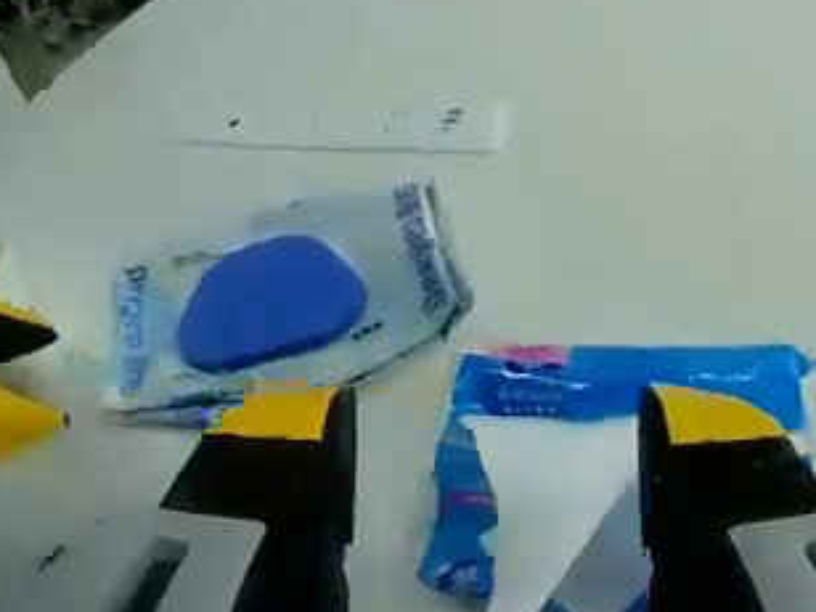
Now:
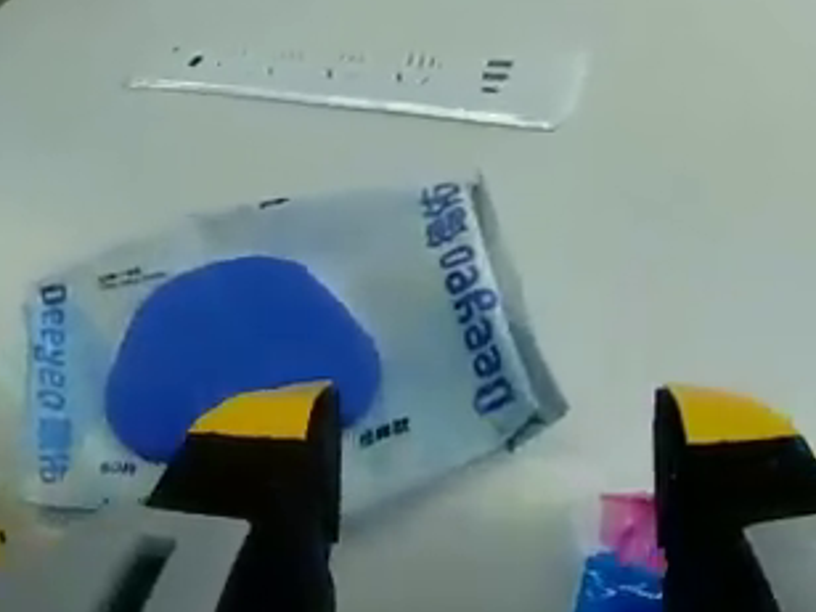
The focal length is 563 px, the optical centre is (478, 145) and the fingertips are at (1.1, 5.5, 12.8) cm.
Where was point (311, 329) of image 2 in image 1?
[322, 278]
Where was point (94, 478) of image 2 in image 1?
[165, 384]
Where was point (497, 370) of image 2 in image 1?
[435, 285]
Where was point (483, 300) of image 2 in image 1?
[428, 245]
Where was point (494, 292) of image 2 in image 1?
[434, 240]
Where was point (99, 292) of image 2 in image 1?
[172, 269]
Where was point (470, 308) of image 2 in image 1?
[420, 251]
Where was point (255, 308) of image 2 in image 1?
[285, 269]
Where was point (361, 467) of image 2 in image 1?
[351, 353]
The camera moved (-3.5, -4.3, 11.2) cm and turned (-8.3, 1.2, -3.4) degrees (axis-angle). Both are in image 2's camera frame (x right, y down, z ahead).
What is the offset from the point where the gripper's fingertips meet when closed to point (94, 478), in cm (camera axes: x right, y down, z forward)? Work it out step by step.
In image 1: (165, 384)
Lens distortion: too large to triangulate
Depth ≈ 14.7 cm
Right of the camera ≈ -14.6 cm
Down from the camera ≈ 12.6 cm
Offset = (right, down, depth) - fingertips = (-14.6, 12.6, 14.7) - (1.1, 5.5, 12.8) = (-15.7, 7.1, 1.9) cm
Would closing now pinch that exact spot? no
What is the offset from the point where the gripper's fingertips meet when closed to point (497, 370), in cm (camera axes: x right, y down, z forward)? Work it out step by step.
In image 1: (435, 285)
Lens distortion: small
Corrected for the turn = (435, 285) rotated by (8.3, -1.2, 3.4) degrees = (419, 198)
Shift in y = 198 - 370 = -172 px
Pixels from centre = 198 - 145 = 53 px
Depth = (focal length · move down - pixels from centre · move ahead) / shift = (563 · (-4.3) - 53 · 11.2) / (-172) = (-2420.9 - 593.6) / (-172) = -3014.5 / (-172) = 17.5 cm
Right of the camera ≈ 0.6 cm
Down from the camera ≈ 7.4 cm
Offset = (right, down, depth) - fingertips = (0.6, 7.4, 17.5) - (1.1, 5.5, 12.8) = (-0.5, 1.9, 4.7) cm
Would closing now pinch that exact spot? no
